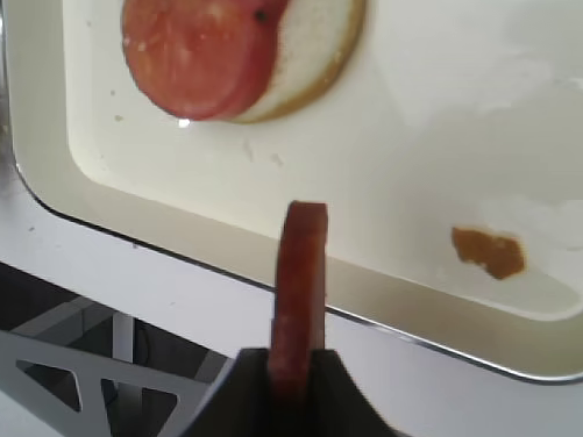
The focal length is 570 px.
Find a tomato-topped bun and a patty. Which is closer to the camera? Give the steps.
Tomato-topped bun: at (318, 36), depth ≈ 18.9 cm
Patty: at (299, 292), depth ≈ 10.3 cm
Depths: 10.3 < 18.9
Answer: patty
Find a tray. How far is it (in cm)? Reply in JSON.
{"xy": [567, 366], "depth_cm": 18.2}
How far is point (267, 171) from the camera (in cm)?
22.9
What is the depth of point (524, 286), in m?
0.20
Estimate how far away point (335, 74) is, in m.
0.20
